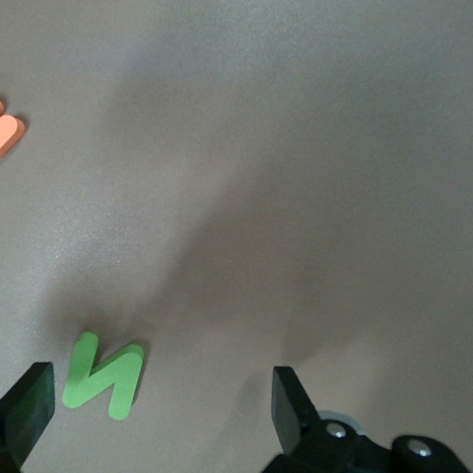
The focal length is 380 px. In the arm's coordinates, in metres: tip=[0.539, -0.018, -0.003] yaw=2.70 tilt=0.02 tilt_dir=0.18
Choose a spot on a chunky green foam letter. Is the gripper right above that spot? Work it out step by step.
Chunky green foam letter: pixel (87, 381)
Spot straight below the gripper: (164, 380)
Gap right in the picture ~ -0.032 m
Gap up in the picture ~ 0.002 m
Picture right, in the arm's axes = (cos(yaw), sin(yaw)) = (cos(2.70), sin(2.70)) = (-0.904, 0.427)
Picture up, in the arm's axes = (-sin(yaw), cos(yaw)) = (-0.427, -0.904)
Move = gap right * picture right + gap up * picture up = -0.032 * (-0.904, 0.427) + 0.002 * (-0.427, -0.904) = (0.028, -0.015) m
Goal = tip + move = (0.539, -0.018) + (0.028, -0.015) = (0.567, -0.033) m
Distance to move = sqrt(0.028**2 + (-0.015)**2) = 0.032 m
Lined up (within 0.02 m)? 0.032 >= 0.02, so no
